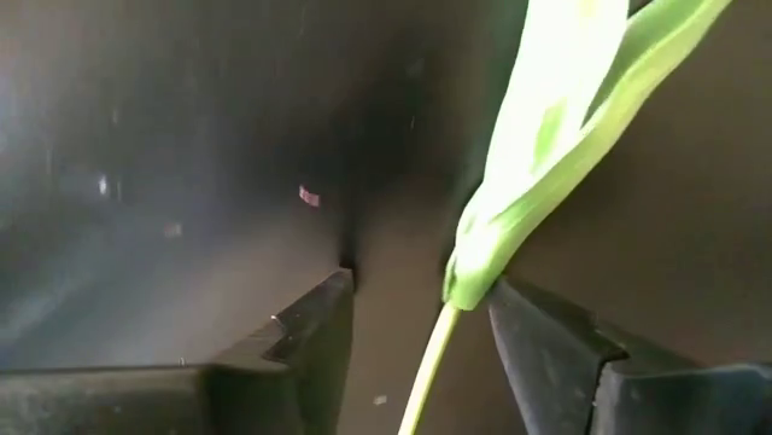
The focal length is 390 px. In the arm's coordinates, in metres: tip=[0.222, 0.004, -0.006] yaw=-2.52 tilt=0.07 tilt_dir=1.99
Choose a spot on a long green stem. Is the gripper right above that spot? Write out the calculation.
Long green stem: at (421, 375)
Going straight down, the gripper lands at: (429, 274)
Error right in the image ≈ 0.000 m
Error up in the image ≈ -0.038 m
Image right, in the arm's axes = (cos(yaw), sin(yaw)) = (cos(-2.52), sin(-2.52)) = (-0.813, -0.582)
Image up, in the arm's axes = (-sin(yaw), cos(yaw)) = (0.582, -0.813)
Move = error right × image right + error up × image up = 0.000 × (-0.813, -0.582) + (-0.038) × (0.582, -0.813) = (-0.022, 0.031) m
Goal = tip + move = (0.222, 0.004) + (-0.022, 0.031) = (0.200, 0.035) m
Length of the move = √((-0.022)² + 0.031²) = 0.038 m
Lined up (within 0.02 m)? 0.038 ≥ 0.02, so no
